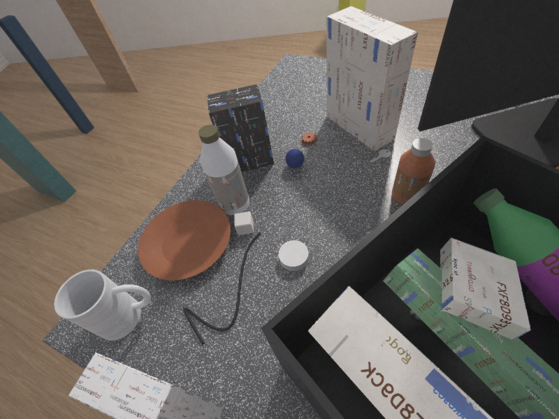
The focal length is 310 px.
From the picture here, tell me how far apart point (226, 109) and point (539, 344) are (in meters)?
0.579

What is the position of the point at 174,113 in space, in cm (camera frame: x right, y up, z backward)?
(-71.5, 65.4, -214.2)

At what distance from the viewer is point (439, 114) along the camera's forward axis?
52.0cm

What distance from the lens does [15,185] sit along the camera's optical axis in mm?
1879

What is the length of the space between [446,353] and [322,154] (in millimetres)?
426

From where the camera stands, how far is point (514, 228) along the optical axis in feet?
1.198

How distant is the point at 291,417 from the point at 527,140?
0.661 meters

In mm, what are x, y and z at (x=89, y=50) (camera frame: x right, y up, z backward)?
(-1358, 1134, -2246)

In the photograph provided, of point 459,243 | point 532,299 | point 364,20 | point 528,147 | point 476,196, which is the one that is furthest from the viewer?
point 528,147

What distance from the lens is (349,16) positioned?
57.3cm

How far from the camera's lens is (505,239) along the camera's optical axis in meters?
0.372

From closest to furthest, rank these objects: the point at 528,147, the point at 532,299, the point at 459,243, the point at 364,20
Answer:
the point at 459,243
the point at 532,299
the point at 364,20
the point at 528,147

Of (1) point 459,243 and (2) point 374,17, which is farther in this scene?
(2) point 374,17

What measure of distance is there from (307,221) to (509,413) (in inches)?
14.64

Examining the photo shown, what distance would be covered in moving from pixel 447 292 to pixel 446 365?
148 mm

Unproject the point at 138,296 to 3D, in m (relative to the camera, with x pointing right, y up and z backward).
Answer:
(-0.237, -0.146, -0.527)

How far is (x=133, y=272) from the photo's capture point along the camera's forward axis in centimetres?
55.6

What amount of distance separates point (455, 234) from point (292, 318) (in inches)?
13.82

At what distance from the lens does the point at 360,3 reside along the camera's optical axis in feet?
6.981

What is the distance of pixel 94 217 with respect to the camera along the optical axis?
5.389 feet

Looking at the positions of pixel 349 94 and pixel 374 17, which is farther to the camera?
pixel 349 94

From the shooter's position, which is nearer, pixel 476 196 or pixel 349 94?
pixel 476 196

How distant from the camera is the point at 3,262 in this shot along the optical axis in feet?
5.024
